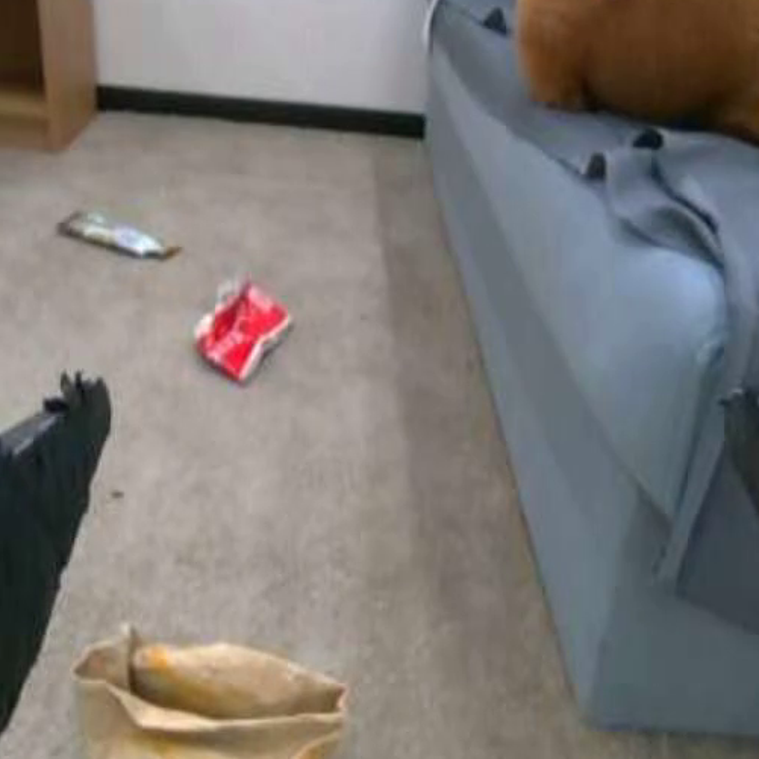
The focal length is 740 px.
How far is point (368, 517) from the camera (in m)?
0.781
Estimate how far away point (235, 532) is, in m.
0.742
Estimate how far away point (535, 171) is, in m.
0.663
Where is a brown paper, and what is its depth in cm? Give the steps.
Position in the image: (208, 732)
Edge pixels: (77, 714), (331, 755)
Apparent size = √((331 − 77)² + (755 − 714)²) = 257 px
Physical size ≈ 17.8 cm
Depth = focal length × physical size ÷ apparent size = 740 × 17.8 ÷ 257 = 51.3 cm
